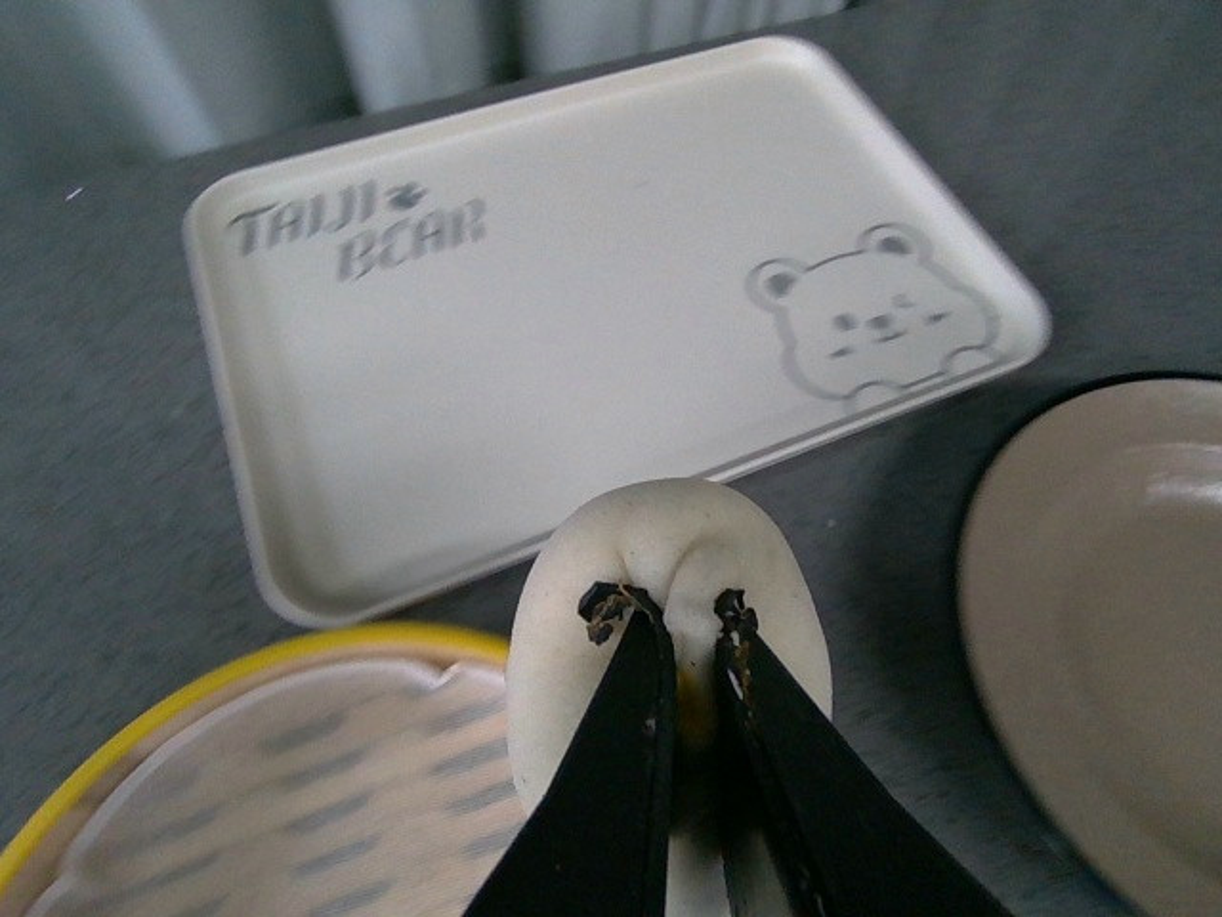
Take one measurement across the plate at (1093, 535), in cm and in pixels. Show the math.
True span ≈ 17.2 cm
Edges: (1091, 392), (1091, 862)
Span in pixels = 862 - 392 = 470 px
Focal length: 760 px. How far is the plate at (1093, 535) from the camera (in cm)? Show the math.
Distance = focal length · true span / span in pixels = 760 · 17.2 / 470 = 27.8 cm
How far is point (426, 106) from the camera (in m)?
0.466
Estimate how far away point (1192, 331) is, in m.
0.377
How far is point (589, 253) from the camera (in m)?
0.406
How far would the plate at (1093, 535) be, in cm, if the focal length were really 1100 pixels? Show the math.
Distance = focal length · true span / span in pixels = 1100 · 17.2 / 470 = 40.3 cm
